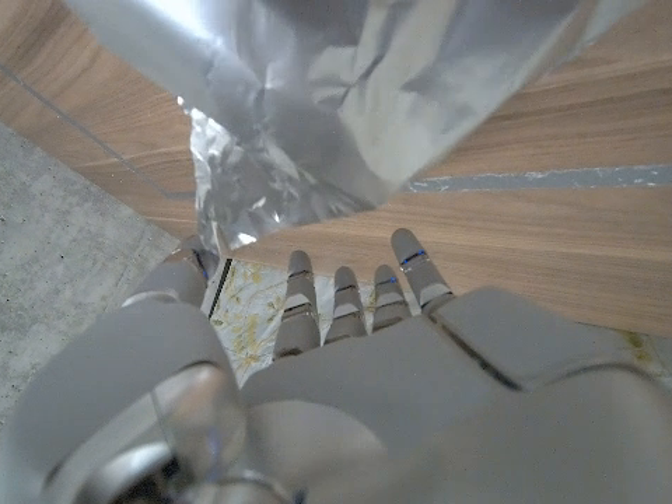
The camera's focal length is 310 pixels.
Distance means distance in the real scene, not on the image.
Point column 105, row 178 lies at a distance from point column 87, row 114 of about 224 millimeters.
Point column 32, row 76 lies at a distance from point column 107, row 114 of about 86 millimeters.
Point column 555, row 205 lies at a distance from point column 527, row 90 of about 104 millimeters.
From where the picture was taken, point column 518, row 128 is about 210 millimeters away.
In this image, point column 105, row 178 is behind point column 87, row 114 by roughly 183 millimeters.
